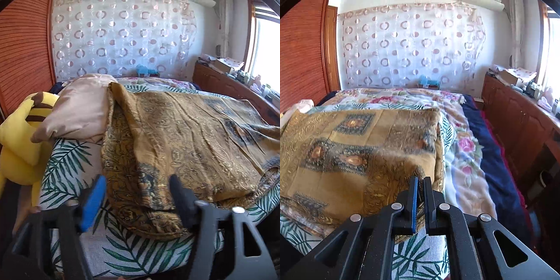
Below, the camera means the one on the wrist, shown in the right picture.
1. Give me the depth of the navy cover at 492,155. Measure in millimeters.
671 millimeters
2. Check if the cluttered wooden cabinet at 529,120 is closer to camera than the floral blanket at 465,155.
no
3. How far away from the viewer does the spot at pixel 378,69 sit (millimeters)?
1843 millimeters
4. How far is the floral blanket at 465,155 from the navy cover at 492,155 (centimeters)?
18 centimeters
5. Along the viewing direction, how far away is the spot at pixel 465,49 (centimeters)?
155 centimeters
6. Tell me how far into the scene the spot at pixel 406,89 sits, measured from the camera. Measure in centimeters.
133 centimeters
